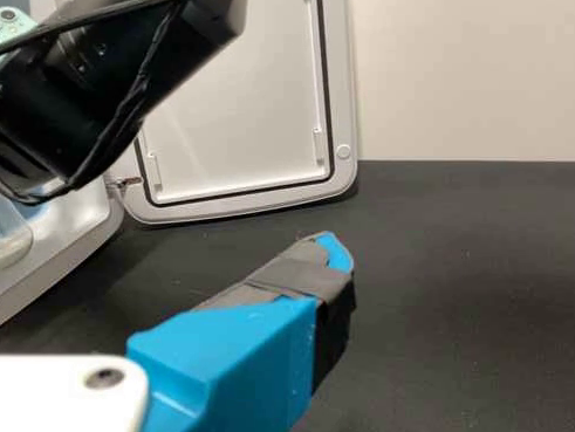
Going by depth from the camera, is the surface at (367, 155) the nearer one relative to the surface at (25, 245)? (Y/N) N.
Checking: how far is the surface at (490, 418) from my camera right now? 31.4 cm.
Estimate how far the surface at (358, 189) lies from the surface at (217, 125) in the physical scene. 19.2 cm.
